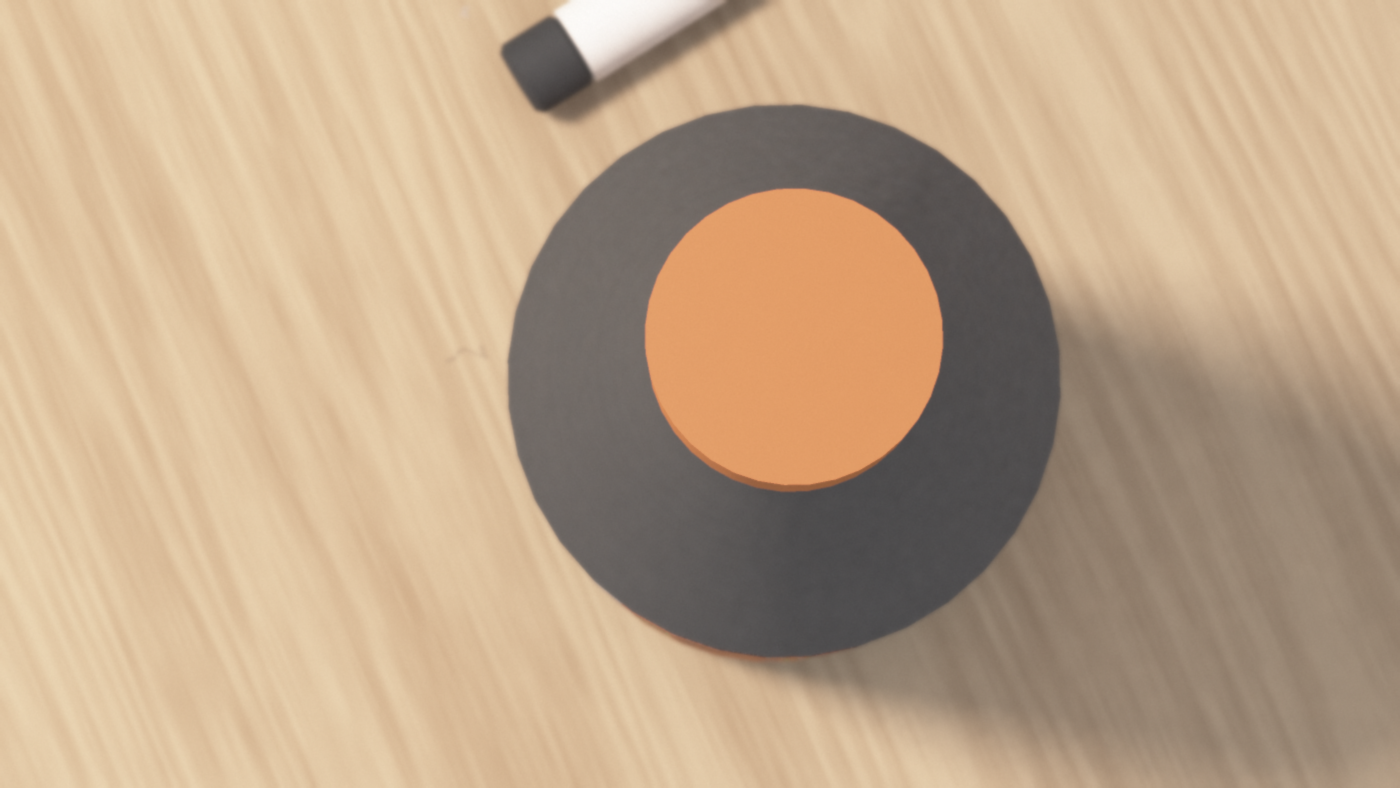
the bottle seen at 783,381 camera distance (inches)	14.6
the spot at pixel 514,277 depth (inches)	21.3
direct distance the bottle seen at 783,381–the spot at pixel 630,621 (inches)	6.7
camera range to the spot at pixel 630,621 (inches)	21.1
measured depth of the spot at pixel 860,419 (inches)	14.5
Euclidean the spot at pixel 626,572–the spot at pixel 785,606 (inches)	0.7
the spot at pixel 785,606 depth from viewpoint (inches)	16.1
